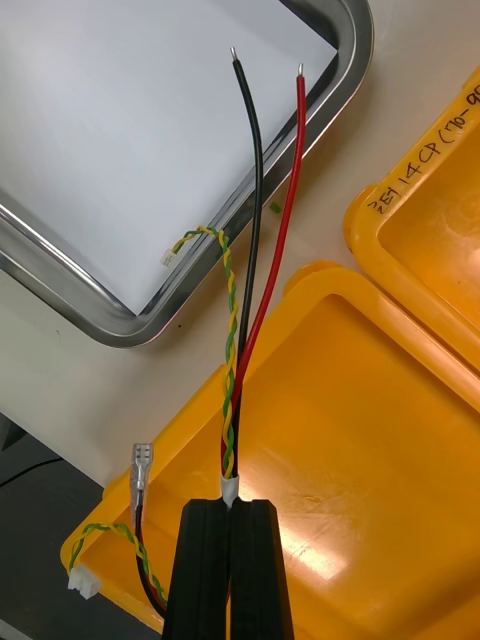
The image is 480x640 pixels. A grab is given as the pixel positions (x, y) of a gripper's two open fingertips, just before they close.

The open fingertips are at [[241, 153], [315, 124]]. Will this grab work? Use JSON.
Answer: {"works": false, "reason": "blocked"}

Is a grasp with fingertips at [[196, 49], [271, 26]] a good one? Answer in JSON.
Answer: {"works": false, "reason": "misses"}

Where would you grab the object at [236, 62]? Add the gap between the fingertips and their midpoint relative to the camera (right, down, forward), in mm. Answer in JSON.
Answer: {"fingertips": [[224, 101], [269, 83]], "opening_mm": 27, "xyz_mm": [8, -129, 222]}

